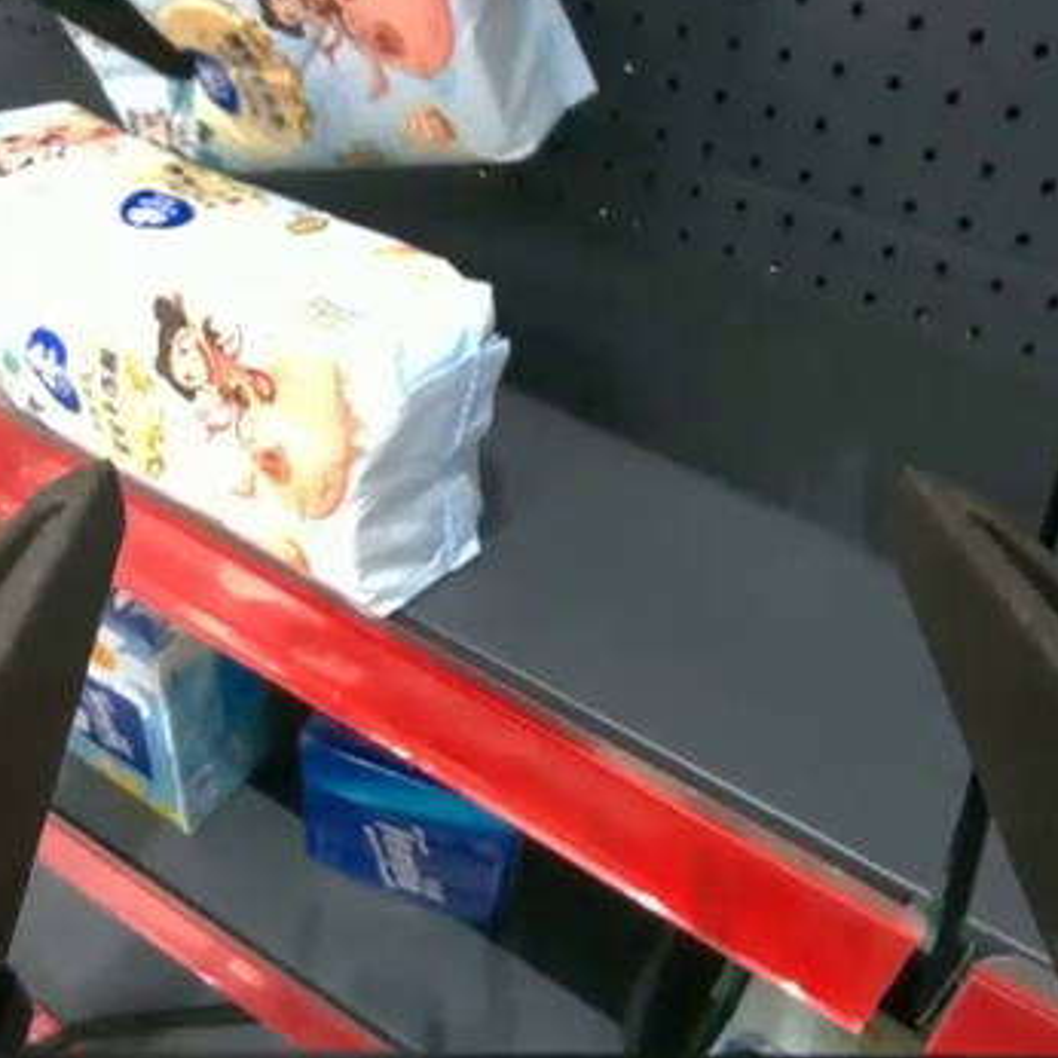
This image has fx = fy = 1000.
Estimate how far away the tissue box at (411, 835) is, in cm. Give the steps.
Actual size ≈ 14.6 cm
Edges: (305, 782), (510, 884)
Size in the image = sqrt((510 - 305)^2 + (884 - 782)^2) = 229 px
Depth = focal length * actual size / size in the image = 1000 * 14.6 / 229 = 63.8 cm
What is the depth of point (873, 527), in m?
0.388
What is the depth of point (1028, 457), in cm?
42.4
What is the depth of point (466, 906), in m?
0.671
